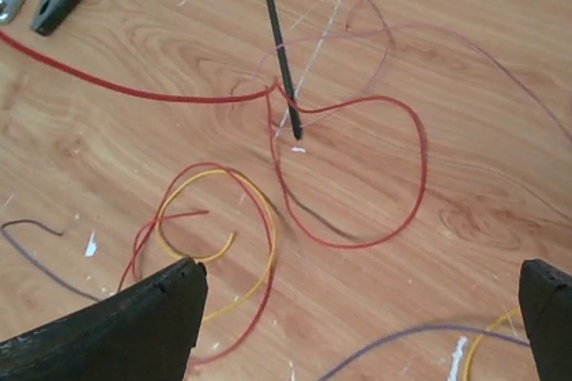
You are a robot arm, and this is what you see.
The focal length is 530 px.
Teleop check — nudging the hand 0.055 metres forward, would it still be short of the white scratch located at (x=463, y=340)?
no
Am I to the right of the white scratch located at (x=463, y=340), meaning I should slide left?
no
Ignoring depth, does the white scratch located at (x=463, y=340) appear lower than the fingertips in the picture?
yes
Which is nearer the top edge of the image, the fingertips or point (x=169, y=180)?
point (x=169, y=180)
